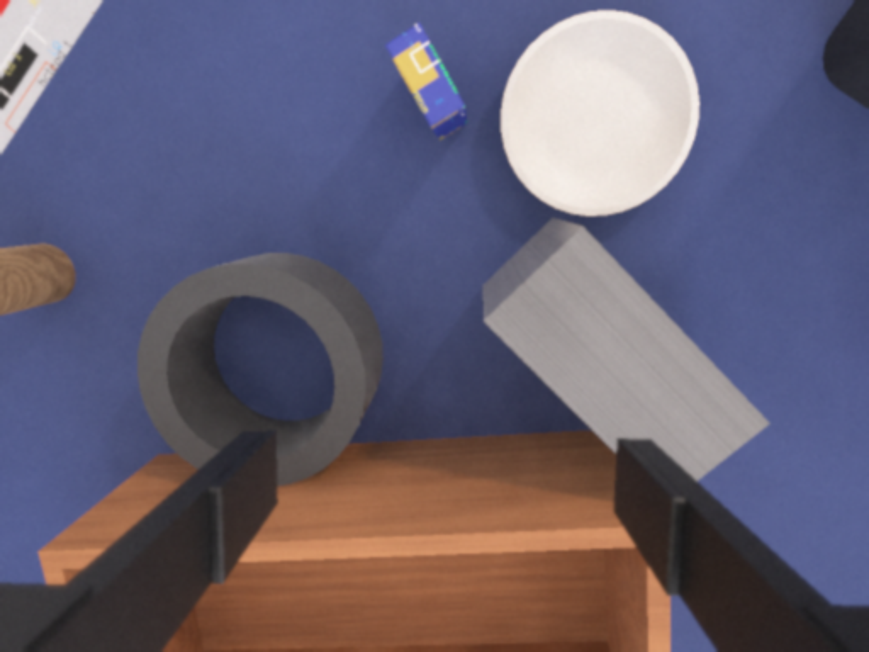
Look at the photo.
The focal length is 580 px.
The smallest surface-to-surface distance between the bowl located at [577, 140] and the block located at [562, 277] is 0.004 meters.
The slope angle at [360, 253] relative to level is 0 degrees.
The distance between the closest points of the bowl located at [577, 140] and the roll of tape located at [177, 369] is 0.095 meters.
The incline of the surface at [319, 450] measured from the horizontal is 1 degree.
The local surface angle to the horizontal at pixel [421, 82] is 1 degree.
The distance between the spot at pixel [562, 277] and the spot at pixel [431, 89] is 0.086 meters.
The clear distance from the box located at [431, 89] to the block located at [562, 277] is 0.060 meters.
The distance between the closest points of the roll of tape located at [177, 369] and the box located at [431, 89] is 0.081 meters.
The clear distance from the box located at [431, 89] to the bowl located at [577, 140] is 0.015 meters.
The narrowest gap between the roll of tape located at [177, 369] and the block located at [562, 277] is 0.056 meters.
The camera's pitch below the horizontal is 77 degrees.
